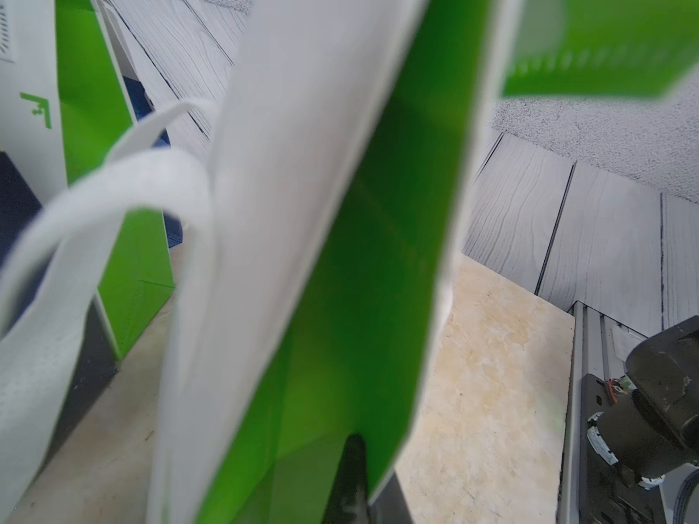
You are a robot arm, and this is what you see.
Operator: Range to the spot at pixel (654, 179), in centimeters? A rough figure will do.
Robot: 44 centimeters.
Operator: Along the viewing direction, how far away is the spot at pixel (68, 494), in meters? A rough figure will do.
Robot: 0.18 meters.
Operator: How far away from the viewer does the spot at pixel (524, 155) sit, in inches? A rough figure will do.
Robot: 21 inches.
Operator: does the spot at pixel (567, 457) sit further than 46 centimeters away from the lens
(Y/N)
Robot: N.
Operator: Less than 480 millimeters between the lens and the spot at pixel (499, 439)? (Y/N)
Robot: Y.
